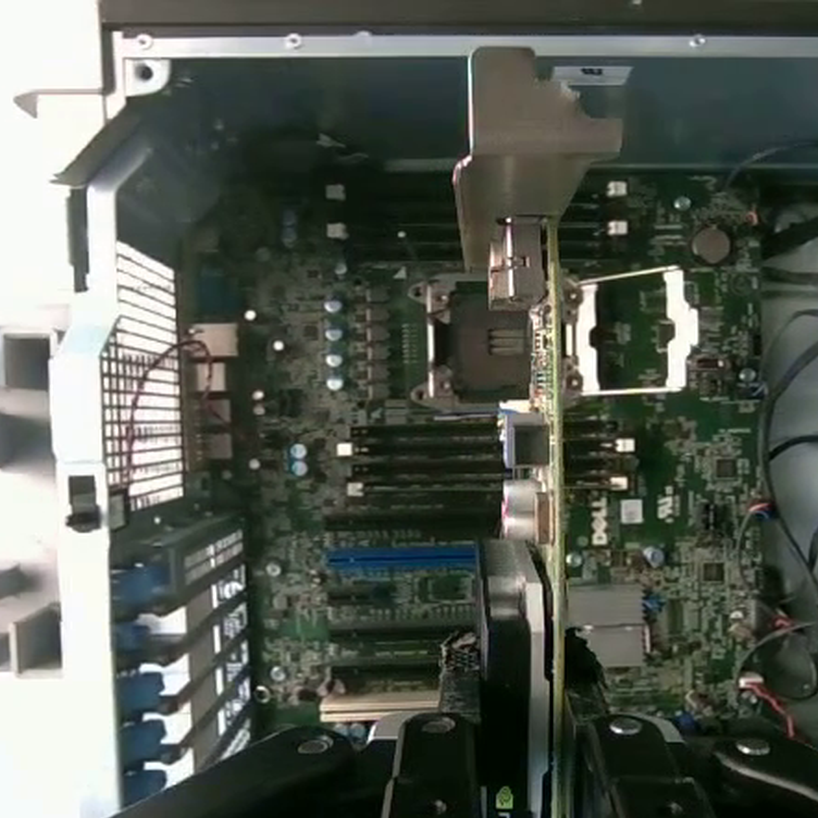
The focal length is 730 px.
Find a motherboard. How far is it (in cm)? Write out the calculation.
Pixel: (378, 396)
Edge pixels: (204, 461), (756, 428)
Size in the image = sqrt((756 - 204)**2 + (461 - 428)**2) = 553 px
Actual size ~ 30.1 cm
Depth = focal length * actual size / size in the image = 730 * 30.1 / 553 = 39.7 cm
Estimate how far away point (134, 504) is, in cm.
30.2
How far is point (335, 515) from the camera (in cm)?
39.5
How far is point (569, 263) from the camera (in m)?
0.395
